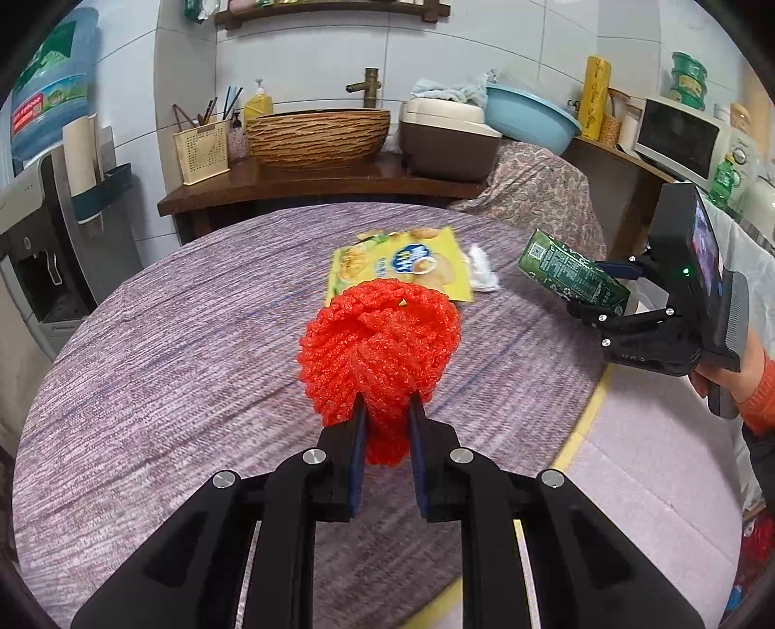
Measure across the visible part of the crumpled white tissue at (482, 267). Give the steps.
Actual span ≈ 4.4 cm
Endpoints: (480, 247), (486, 292)
Apparent span = √((486 − 480)² + (292 − 247)²) = 45 px
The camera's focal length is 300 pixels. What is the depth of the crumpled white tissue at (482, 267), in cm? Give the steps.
Distance = focal length × actual span ÷ apparent span = 300 × 4.4 ÷ 45 = 29.3 cm
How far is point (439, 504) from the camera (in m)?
0.062
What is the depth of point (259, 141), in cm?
54.8
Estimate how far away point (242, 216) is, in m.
0.646
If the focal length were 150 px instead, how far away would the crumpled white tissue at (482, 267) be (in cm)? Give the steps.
Distance = focal length × actual span ÷ apparent span = 150 × 4.4 ÷ 45 = 14.7 cm
